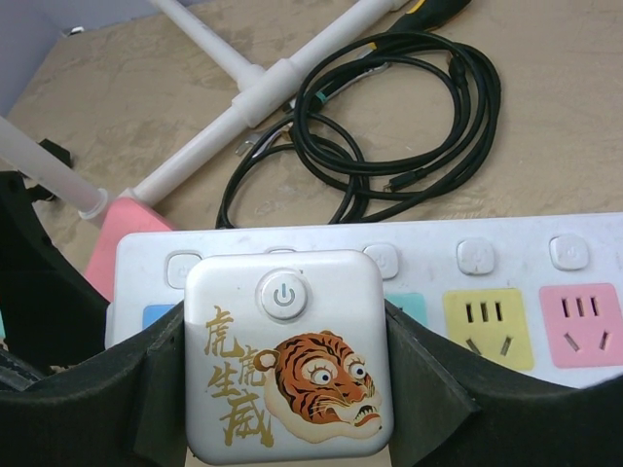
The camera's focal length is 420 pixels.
**Estimate depth: the point at (237, 59). No need to be exact. Tell me briefly.**
Approximately 44 cm.

**So is the point at (181, 307) further from the camera than 32 cm, would you say? Answer yes or no.**
No

**Is the point at (570, 225) less than 9.8 cm away from where the picture was taken? Answer yes or no.**
No

**Is the point at (611, 136) more remote from the camera than the point at (249, 361)? Answer yes or no.**
Yes

